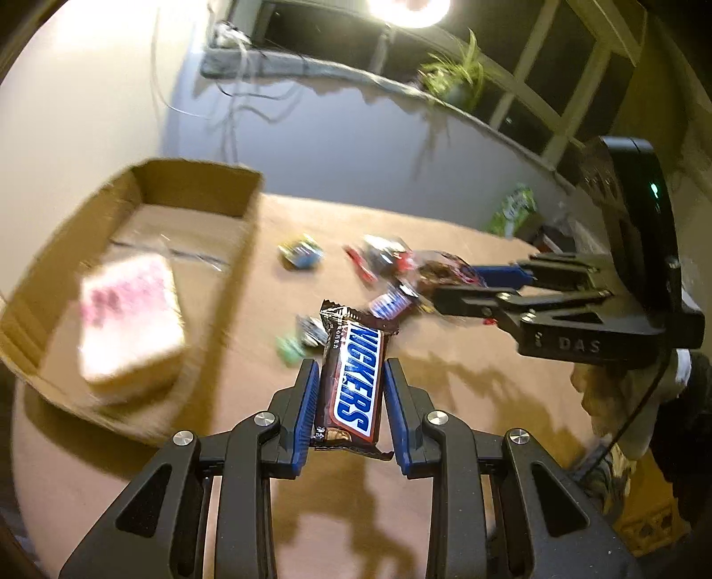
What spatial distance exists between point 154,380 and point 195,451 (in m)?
0.10

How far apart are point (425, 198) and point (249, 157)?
0.56 metres

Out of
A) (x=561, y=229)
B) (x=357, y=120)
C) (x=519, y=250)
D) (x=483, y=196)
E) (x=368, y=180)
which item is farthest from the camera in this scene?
(x=561, y=229)

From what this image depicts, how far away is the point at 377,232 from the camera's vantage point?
1.153ft

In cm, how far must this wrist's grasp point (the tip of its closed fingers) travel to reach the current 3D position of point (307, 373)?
3.1

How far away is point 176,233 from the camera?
0.770 ft

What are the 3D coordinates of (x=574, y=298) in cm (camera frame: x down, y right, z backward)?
(0.2, 11.5, -10.5)

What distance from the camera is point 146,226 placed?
0.23 meters

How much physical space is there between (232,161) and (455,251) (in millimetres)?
600

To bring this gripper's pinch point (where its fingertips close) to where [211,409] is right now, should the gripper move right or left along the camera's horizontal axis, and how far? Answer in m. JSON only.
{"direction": "left", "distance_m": 0.093}

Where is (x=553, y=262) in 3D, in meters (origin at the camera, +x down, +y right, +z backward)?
(-0.025, 0.157, -0.165)

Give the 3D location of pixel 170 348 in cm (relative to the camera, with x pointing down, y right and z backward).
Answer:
(3.1, -10.4, -13.0)

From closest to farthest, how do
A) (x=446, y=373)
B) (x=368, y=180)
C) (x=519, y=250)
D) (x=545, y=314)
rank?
(x=545, y=314), (x=446, y=373), (x=519, y=250), (x=368, y=180)

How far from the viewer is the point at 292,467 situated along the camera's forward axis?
0.06 metres

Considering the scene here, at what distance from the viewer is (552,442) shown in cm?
20.6

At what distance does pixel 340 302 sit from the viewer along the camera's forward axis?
25.4 centimetres

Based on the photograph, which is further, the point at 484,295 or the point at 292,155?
the point at 292,155

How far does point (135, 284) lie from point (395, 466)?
0.728 feet

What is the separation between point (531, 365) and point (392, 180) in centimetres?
65.6

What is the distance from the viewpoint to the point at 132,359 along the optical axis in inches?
4.55

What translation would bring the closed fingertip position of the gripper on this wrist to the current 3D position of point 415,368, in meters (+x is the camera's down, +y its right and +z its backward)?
(0.031, 0.058, -0.099)

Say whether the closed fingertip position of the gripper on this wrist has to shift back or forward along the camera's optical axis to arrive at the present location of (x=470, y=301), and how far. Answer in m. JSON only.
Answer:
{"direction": "forward", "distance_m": 0.020}

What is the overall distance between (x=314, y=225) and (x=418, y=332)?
17.5 cm

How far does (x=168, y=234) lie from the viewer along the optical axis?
0.754 ft

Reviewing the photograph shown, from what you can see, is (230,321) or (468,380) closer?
(230,321)

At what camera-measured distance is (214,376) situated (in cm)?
16.9

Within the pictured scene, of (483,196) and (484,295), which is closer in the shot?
(484,295)
